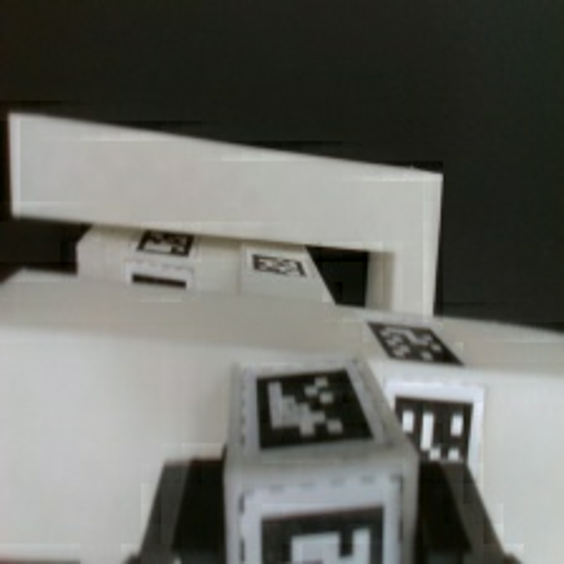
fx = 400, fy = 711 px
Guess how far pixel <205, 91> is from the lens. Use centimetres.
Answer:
18.1 centimetres
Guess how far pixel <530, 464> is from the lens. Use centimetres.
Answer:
11.5 centimetres
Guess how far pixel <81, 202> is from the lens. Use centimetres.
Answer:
15.1 centimetres
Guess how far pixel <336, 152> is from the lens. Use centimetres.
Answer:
19.4 centimetres
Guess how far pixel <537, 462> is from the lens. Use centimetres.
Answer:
11.5 centimetres
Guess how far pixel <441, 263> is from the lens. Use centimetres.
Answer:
21.0 centimetres
